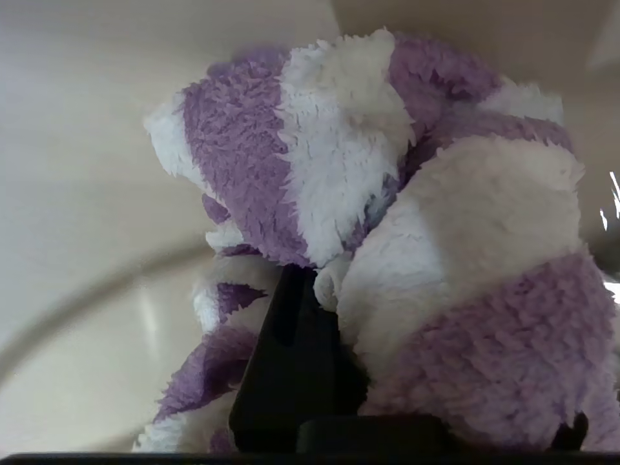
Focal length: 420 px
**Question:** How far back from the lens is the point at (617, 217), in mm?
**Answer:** 129 mm.

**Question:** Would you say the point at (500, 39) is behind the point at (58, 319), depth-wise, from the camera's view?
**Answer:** No.

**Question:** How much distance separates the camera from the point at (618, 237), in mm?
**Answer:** 129 mm.

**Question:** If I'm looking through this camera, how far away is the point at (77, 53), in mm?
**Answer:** 124 mm.

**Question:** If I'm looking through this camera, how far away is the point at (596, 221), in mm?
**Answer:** 130 mm.

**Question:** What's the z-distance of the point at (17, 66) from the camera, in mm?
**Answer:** 123 mm.

